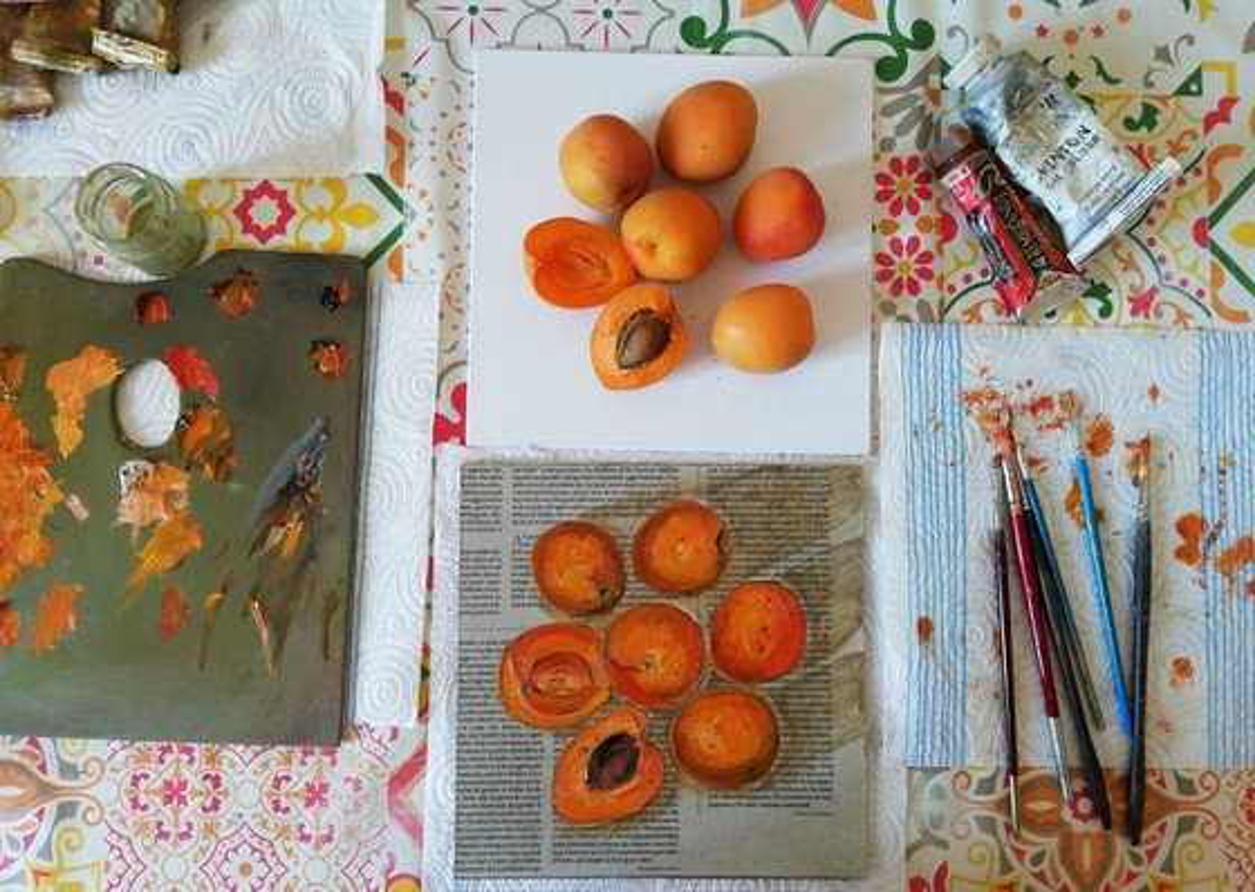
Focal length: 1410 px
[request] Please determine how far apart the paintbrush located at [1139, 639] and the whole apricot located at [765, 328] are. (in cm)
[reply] It comes to 22.7 centimeters.
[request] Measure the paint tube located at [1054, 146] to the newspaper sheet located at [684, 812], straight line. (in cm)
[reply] 35.8 centimeters
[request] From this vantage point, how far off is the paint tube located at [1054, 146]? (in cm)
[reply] The camera is 67.0 centimeters from the paint tube located at [1054, 146].
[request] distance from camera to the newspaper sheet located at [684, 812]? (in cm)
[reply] I'd estimate 65.7 centimeters.
